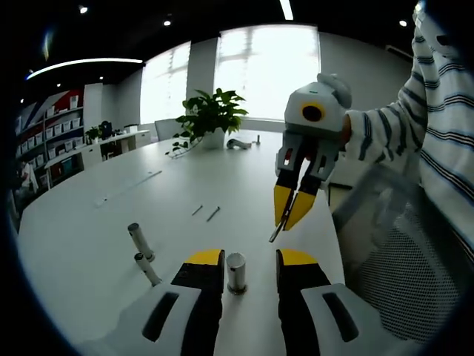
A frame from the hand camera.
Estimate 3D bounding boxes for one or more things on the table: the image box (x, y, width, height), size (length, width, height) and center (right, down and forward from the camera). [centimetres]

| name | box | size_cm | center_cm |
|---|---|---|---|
| metal cylinder | [226, 253, 21, 41] | [2.0, 1.7, 6.4] | [-0.2, 11.2, 15.5] |

